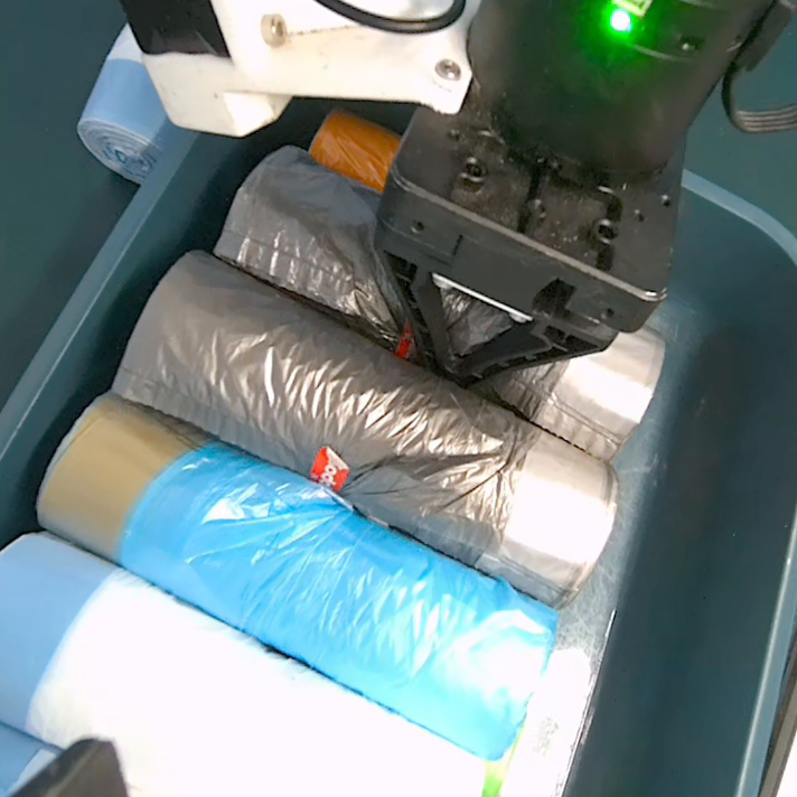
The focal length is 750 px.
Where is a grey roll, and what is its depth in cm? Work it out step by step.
Location: (236, 357)
Endpoints: (142, 314), (605, 540)
Apparent size = sqrt((605 - 142)**2 + (540 - 314)**2) = 515 px
Physical size ~ 15.1 cm
Distance = focal length * physical size / apparent size = 750 * 15.1 / 515 = 22.0 cm
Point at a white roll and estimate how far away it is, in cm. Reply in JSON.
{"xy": [266, 767], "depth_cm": 20.1}
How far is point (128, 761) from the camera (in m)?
0.198
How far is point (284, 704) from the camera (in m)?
0.207
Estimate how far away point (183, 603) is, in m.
0.214
